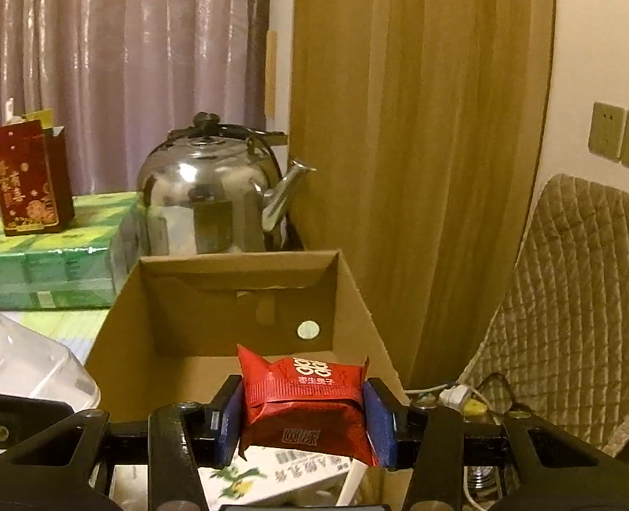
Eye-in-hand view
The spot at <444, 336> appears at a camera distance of 94.0 centimeters.
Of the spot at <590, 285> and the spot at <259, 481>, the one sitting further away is the spot at <590, 285>.
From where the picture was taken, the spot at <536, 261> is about 71.0 centimeters away.
